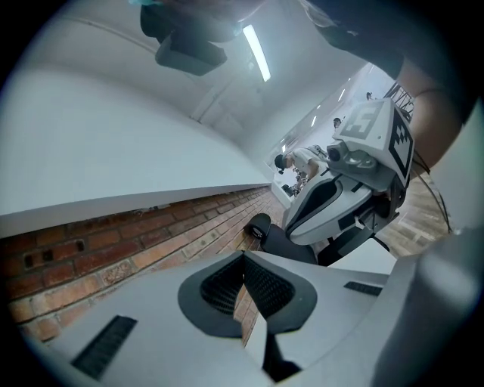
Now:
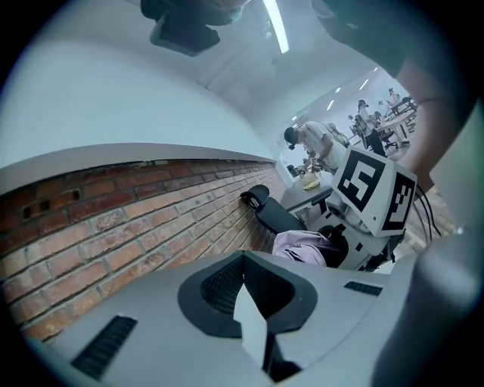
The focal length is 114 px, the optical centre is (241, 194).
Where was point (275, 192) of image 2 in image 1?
[275, 215]
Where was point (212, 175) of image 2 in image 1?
[214, 211]
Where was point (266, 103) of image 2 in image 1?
[255, 130]
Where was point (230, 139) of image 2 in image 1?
[226, 172]
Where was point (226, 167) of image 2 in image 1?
[226, 200]
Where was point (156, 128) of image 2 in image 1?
[157, 174]
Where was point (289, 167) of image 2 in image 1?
[284, 187]
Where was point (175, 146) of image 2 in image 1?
[177, 191]
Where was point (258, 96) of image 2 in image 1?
[246, 124]
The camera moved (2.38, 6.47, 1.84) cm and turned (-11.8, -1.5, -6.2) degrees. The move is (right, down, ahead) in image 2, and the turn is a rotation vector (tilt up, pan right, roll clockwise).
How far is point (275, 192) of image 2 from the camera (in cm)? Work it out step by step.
In image 1: (275, 215)
Lens distortion: small
Without the rotation = (275, 215) rotated by (11.8, 1.5, 6.2) degrees = (276, 195)
Disparity in y = 195 - 192 = 3 px, too small to triangulate
Depth: about 163.4 cm
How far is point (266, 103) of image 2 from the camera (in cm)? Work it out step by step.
In image 1: (255, 130)
Lens distortion: too large to triangulate
Depth: about 238.7 cm
